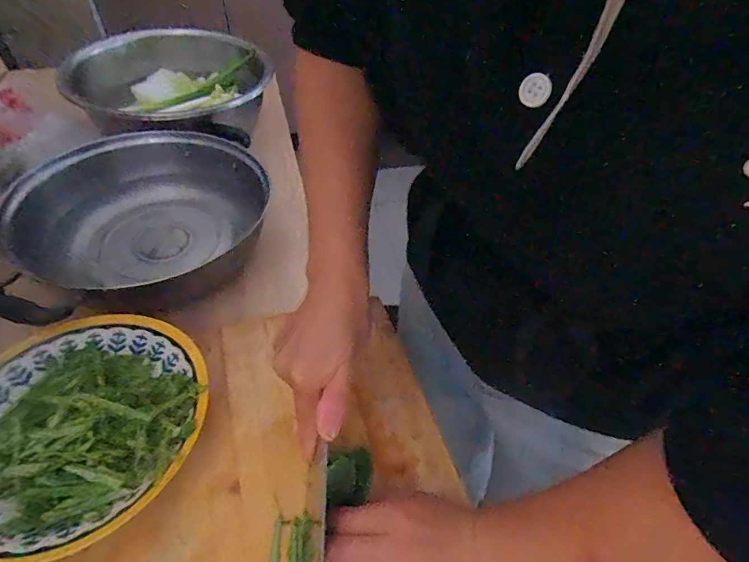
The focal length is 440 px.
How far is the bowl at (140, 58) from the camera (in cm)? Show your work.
Endpoints: (57, 87), (271, 65)
Actual size ≈ 34.3 cm
Apparent size = √((271 − 57)² + (87 − 65)²) = 215 px
Depth = focal length × actual size / apparent size = 440 × 34.3 / 215 = 70.2 cm
